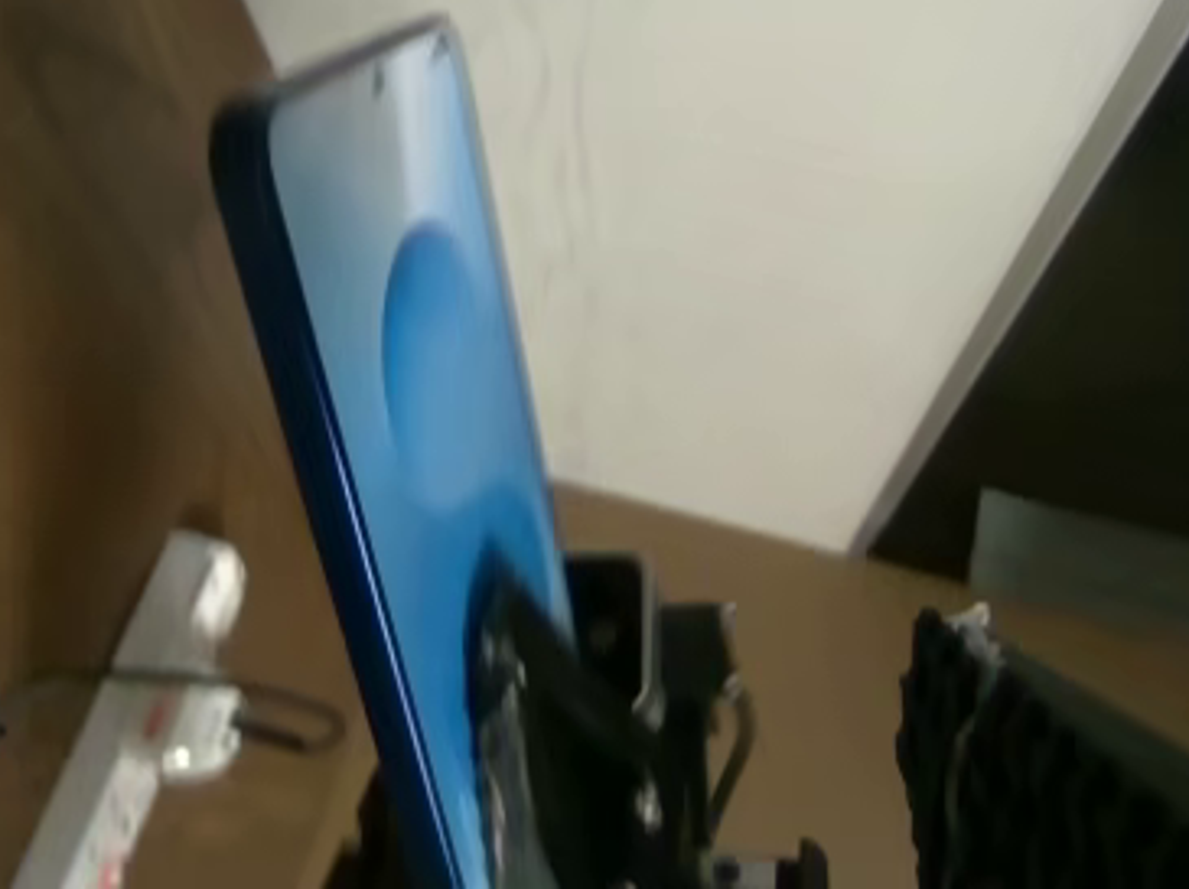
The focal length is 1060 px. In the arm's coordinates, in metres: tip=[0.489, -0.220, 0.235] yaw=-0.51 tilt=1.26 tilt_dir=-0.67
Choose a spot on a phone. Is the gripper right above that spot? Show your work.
Phone: pixel (343, 144)
Spot straight below the gripper: left of the image
Error right in the image: about 0.061 m
Error up in the image: about 0.018 m
Image right, in the arm's axes = (cos(yaw), sin(yaw)) = (cos(-0.51), sin(-0.51)) = (0.873, -0.488)
Image up, in the arm's axes = (-sin(yaw), cos(yaw)) = (0.488, 0.873)
Move = error right * image right + error up * image up = 0.061 * (0.873, -0.488) + 0.018 * (0.488, 0.873) = (0.062, -0.014) m
New position = tip + move = (0.489, -0.220) + (0.062, -0.014) = (0.551, -0.234) m
Distance to move = sqrt(0.062^2 + (-0.014)^2) = 0.064 m
Lined up (within 0.02 m)? 0.064 >= 0.02, so no
